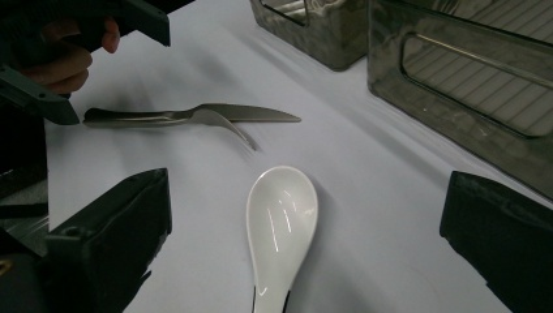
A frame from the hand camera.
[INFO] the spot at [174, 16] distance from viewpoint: 41.5 centimeters.
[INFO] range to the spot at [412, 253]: 14.5 centimeters.
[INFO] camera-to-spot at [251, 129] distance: 23.1 centimeters.
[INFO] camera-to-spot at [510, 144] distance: 14.3 centimeters.
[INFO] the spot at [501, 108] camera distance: 18.0 centimeters.
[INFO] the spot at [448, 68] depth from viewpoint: 21.6 centimeters.
